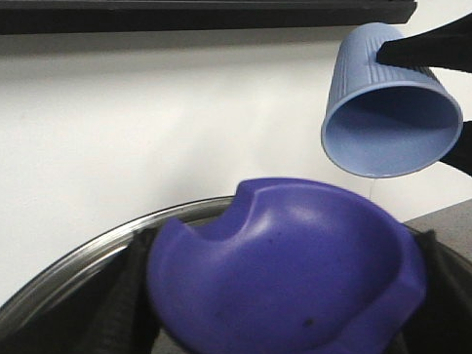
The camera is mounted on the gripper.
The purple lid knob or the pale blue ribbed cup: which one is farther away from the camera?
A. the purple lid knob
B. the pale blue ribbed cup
B
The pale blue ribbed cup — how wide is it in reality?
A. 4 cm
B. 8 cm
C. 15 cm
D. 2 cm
B
